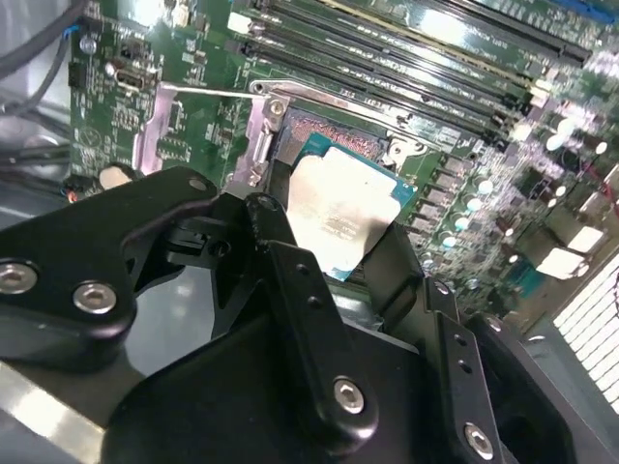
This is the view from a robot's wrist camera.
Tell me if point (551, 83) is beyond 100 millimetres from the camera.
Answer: Yes.
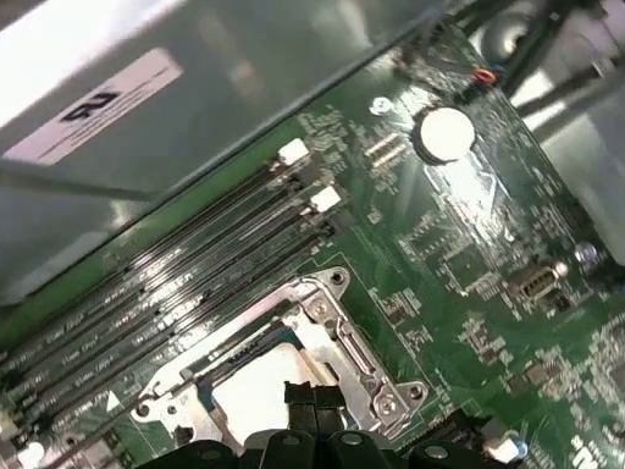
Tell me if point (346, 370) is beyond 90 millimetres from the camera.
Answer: Yes.
